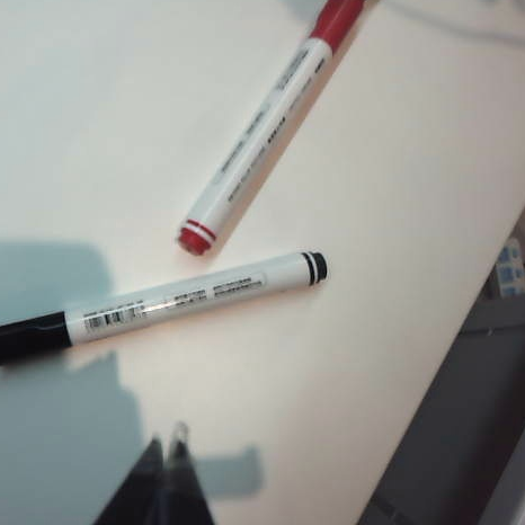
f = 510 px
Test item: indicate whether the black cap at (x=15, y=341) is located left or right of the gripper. left
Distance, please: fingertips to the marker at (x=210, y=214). around 13.3 centimeters
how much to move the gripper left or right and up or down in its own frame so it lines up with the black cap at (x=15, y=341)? left by 6.8 centimeters and down by 4.4 centimeters
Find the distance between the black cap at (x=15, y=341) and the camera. around 19.6 centimeters
